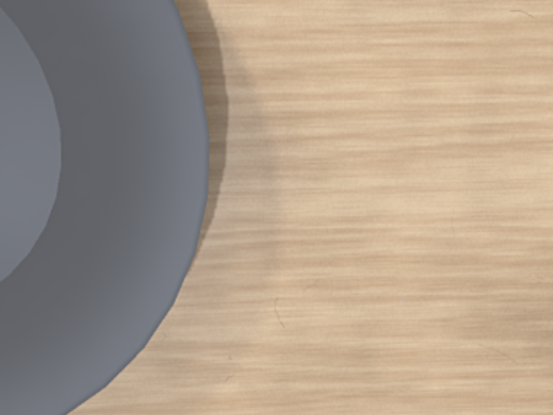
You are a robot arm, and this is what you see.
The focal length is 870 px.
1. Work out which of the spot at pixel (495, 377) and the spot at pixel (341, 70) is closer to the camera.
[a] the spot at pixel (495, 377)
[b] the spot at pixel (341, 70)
b
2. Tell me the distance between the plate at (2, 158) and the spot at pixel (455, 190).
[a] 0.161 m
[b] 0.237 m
a
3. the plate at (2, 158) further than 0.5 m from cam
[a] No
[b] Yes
a
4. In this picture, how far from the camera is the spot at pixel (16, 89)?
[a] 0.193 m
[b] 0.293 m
b
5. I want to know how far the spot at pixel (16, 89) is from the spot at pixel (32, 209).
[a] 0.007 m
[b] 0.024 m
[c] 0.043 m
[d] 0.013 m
c
